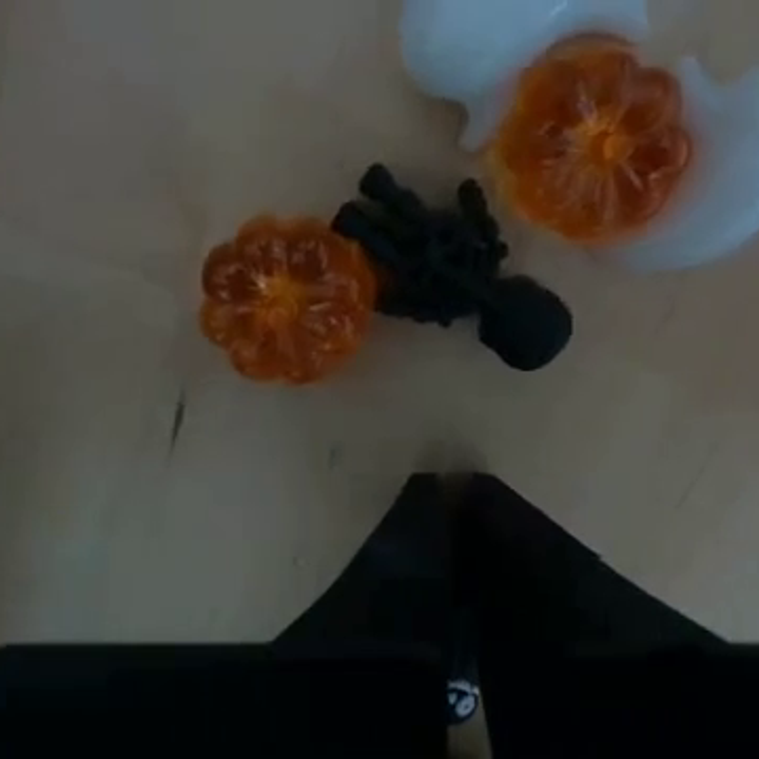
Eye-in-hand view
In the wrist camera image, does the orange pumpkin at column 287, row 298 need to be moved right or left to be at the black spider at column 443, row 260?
right

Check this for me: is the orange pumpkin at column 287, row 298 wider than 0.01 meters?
Yes.

